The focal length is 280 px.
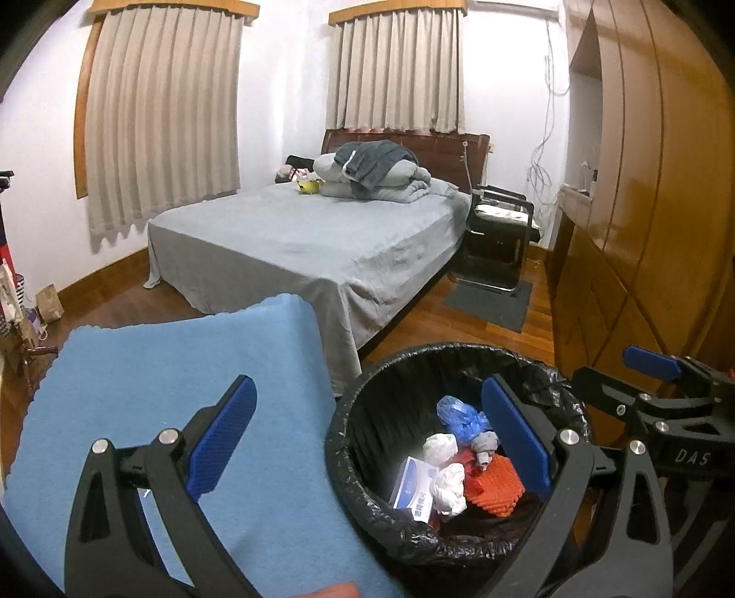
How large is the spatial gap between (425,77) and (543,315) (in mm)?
2271

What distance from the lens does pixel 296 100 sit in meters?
2.722

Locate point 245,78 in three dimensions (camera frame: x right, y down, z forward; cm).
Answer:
(-129.4, -230.2, 201.8)

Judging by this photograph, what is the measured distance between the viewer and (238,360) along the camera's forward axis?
39.3cm

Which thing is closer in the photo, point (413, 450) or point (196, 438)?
point (196, 438)

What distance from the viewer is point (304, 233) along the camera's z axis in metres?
1.059

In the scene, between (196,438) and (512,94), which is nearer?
(196,438)

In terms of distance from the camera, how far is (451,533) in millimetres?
272

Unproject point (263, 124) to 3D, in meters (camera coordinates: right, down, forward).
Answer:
(-1.180, -1.955, 2.527)

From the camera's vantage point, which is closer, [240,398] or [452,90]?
[240,398]

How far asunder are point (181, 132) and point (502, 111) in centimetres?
280.9

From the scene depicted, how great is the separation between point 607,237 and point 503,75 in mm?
2018

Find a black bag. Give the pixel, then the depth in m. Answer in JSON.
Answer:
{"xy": [368, 405], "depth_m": 0.352}

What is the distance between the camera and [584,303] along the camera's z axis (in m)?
0.936

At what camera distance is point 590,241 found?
982 mm

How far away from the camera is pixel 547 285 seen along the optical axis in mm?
1865

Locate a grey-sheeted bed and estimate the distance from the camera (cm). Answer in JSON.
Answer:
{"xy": [313, 244], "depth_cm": 95.2}

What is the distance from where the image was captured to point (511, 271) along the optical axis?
1.907 meters

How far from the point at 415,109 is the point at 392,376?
8.548ft
